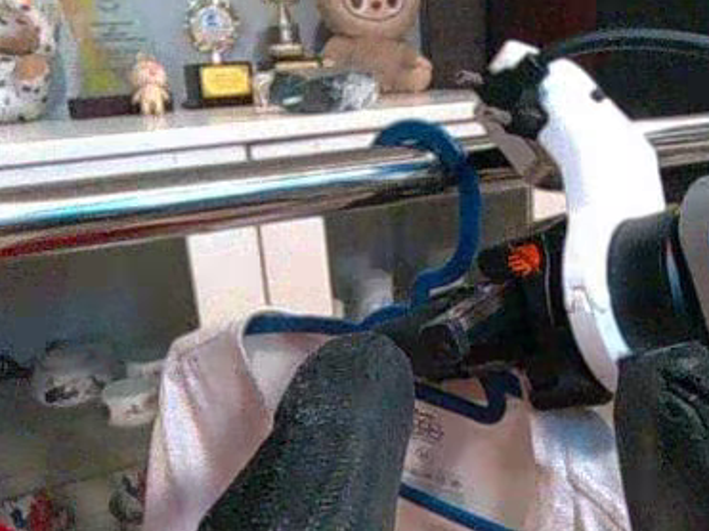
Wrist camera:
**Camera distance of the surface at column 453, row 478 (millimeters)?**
Around 295 millimeters.

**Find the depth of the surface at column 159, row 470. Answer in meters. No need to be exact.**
I'd say 0.45 meters.

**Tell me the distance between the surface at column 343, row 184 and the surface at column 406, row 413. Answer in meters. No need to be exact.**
Around 0.15 meters.

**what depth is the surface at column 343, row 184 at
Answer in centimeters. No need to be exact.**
I'd say 23 centimeters.

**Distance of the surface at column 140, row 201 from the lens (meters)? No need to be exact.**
Somewhere near 0.20 meters.

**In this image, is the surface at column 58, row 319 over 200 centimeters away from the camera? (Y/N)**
N

